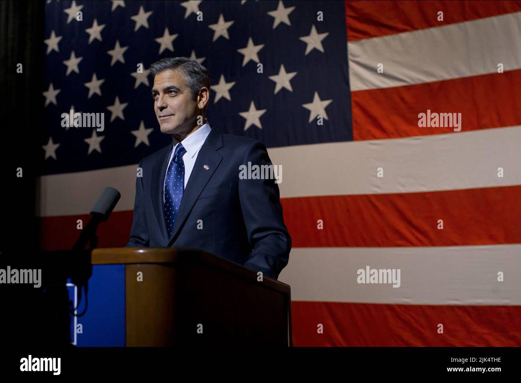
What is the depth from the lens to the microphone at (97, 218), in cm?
114.5
